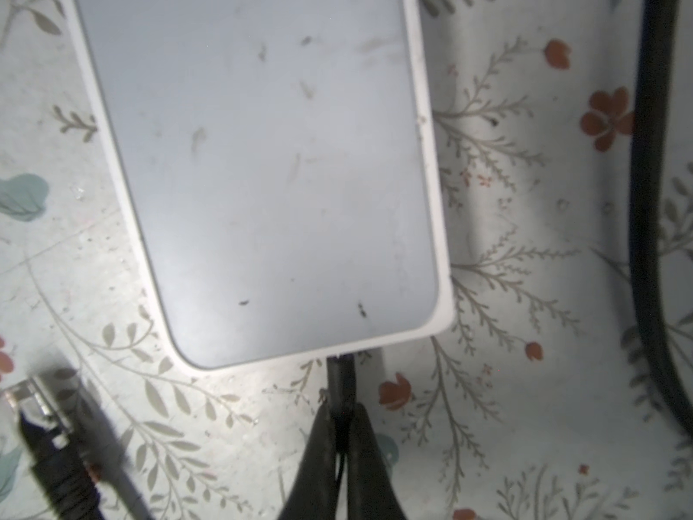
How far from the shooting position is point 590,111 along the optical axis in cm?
8.4

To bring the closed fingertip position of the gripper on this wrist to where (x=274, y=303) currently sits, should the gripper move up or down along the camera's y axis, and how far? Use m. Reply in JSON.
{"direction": "up", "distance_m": 0.039}

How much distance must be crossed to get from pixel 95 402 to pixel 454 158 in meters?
0.133

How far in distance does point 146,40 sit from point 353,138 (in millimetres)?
49

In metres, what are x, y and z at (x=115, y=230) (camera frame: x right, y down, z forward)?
(-0.068, -0.008, 0.085)

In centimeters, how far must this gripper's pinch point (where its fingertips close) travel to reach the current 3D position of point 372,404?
1.2

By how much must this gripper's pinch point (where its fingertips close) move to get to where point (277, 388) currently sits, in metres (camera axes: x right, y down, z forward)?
(-0.020, -0.009, 0.000)

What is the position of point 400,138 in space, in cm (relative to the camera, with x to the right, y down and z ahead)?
(1.2, -2.6, 6.5)

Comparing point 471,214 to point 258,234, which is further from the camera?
point 471,214

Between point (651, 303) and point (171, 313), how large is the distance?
132 millimetres

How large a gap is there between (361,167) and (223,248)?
0.037 meters

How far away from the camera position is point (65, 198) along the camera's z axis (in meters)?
0.083

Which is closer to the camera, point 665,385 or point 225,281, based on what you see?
point 225,281

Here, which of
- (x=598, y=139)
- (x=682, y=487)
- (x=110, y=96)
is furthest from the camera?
(x=682, y=487)

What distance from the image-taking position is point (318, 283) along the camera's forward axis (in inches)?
2.74

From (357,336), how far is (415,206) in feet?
0.105

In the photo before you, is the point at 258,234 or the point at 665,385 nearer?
the point at 258,234

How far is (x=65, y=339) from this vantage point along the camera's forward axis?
0.295 feet

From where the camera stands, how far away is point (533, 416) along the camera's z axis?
0.332 ft

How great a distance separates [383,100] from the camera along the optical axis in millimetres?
64

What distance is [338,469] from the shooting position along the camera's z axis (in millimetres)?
73

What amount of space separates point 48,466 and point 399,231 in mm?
116

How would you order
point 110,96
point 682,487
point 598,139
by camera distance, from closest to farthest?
1. point 110,96
2. point 598,139
3. point 682,487

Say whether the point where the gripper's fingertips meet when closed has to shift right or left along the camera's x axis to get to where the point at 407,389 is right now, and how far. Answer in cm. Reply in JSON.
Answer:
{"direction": "right", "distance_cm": 2.2}

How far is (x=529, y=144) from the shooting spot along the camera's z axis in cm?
8.5

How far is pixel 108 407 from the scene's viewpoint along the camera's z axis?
94mm

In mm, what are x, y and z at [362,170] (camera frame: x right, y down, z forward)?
(3, -19, 66)
